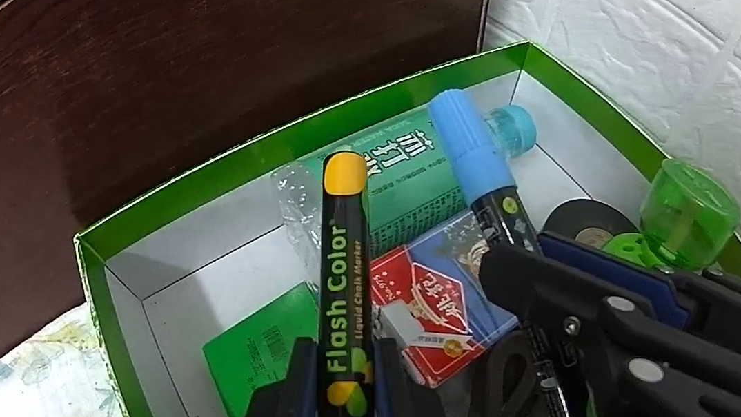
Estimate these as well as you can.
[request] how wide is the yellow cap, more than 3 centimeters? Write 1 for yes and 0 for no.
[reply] 0
